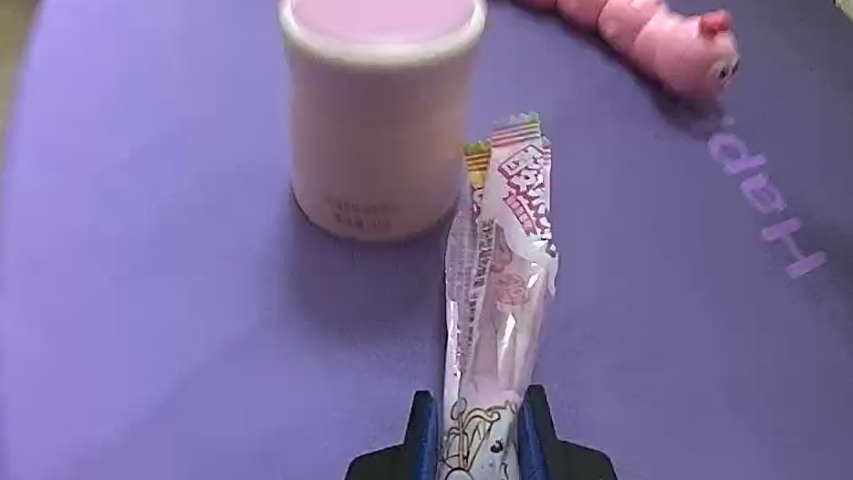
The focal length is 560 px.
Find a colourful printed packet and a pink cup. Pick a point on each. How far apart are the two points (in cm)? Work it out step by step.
Colourful printed packet: pixel (502, 262), depth ~ 13.0 cm
Pink cup: pixel (379, 31), depth ~ 11.5 cm
Offset across the image ~ 5.8 cm
Depth offset = 13.0 - 11.5 = 1.5 cm
Total distance = sqrt(offset across the image**2 + depth offset**2) = sqrt(5.8**2 + 1.5**2) = 6.0 cm
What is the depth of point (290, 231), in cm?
16.1
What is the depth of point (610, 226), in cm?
18.1
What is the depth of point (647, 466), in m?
0.140
